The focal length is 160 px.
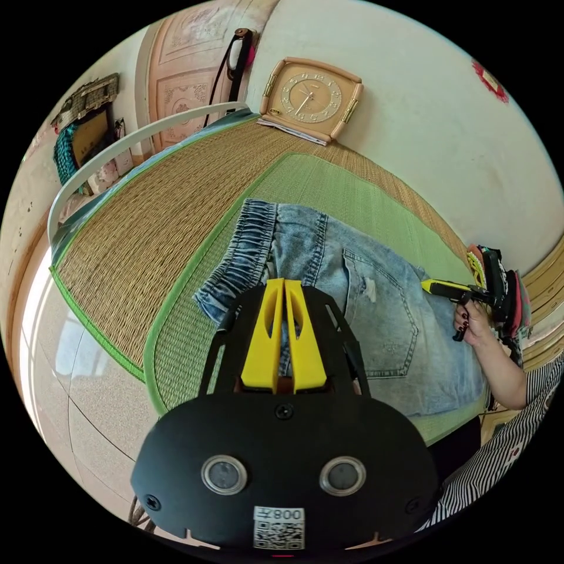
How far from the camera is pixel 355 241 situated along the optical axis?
0.27 meters

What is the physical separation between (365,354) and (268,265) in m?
0.20

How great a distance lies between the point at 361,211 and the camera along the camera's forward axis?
40.5 cm

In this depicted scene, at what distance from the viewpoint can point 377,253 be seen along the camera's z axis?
0.29m

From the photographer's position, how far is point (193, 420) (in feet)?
0.13

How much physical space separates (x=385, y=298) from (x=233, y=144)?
23.74 inches

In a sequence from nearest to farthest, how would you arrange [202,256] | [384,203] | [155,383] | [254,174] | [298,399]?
[298,399] < [155,383] < [202,256] < [254,174] < [384,203]

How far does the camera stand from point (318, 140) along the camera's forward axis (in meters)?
0.54

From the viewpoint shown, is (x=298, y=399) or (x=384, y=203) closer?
(x=298, y=399)

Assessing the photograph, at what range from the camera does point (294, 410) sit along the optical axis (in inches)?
1.86

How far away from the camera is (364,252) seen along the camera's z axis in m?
0.27

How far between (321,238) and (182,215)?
9.70 inches

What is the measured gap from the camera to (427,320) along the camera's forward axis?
28.9cm

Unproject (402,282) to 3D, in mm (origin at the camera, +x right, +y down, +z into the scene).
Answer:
(249, -11, 300)

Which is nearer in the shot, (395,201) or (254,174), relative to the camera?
(254,174)

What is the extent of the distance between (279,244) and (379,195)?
510 mm

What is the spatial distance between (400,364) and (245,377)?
11.67 inches

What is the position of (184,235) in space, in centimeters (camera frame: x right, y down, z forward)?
(-16.4, -8.5, 23.2)

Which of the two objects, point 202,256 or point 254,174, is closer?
point 202,256

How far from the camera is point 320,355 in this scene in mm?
72

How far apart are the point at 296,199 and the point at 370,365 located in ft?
1.18

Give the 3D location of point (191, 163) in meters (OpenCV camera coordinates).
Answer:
(-0.244, -0.322, 0.310)

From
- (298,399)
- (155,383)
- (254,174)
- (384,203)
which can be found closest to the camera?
(298,399)
